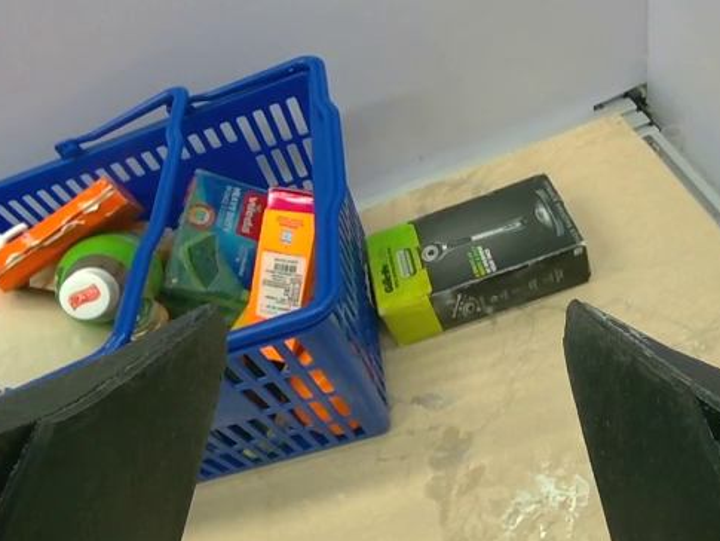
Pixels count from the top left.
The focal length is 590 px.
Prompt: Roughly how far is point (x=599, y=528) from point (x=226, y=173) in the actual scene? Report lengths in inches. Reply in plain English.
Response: Approximately 17.0 inches.

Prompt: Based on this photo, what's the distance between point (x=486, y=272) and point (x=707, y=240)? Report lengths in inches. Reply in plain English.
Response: Around 7.8 inches.

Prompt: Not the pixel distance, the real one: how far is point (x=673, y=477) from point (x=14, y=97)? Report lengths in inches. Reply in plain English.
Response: It comes to 24.8 inches.

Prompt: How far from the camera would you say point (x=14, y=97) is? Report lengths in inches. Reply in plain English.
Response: Depth: 22.0 inches.

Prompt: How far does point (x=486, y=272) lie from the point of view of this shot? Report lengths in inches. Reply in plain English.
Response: About 19.1 inches from the camera.

